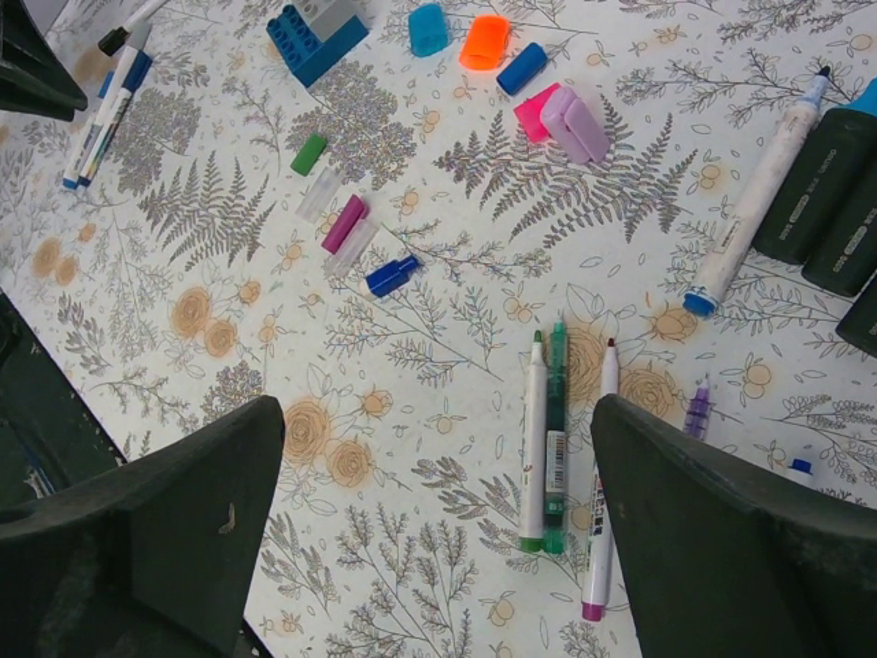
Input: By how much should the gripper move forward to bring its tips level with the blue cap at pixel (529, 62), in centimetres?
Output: 27.9 centimetres
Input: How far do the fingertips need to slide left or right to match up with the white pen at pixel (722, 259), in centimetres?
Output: 13.5 centimetres to the right
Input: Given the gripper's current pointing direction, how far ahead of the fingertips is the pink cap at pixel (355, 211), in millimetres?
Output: 232 millimetres
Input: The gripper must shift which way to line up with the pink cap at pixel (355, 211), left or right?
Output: left
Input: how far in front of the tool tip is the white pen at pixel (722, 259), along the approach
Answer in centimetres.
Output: 12.6 centimetres
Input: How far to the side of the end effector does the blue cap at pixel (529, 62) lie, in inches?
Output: 2.2 inches to the right
